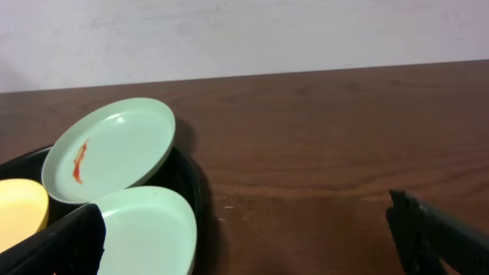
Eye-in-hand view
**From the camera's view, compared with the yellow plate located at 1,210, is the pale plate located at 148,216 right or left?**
right

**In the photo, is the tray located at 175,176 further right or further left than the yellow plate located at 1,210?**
right

